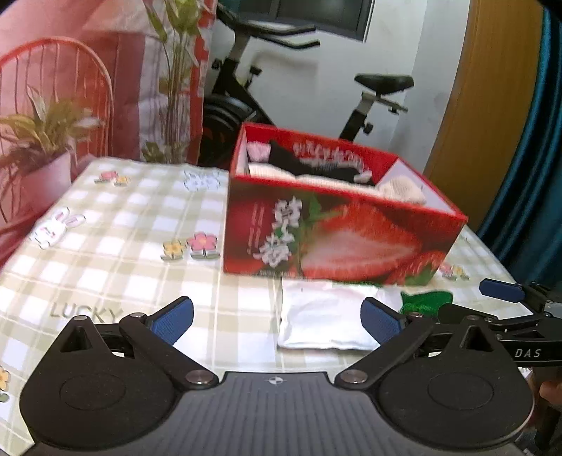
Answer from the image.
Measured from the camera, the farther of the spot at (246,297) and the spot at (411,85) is the spot at (411,85).
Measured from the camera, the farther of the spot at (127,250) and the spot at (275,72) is the spot at (275,72).
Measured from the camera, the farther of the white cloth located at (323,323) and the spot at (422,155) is the spot at (422,155).
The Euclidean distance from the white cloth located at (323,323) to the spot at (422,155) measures 91.6 cm.
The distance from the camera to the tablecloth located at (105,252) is 29.4 cm.
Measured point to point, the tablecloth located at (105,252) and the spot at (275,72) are 124.7 cm apart.
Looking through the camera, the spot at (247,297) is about 29.1 cm away.
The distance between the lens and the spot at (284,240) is 28.5 cm.
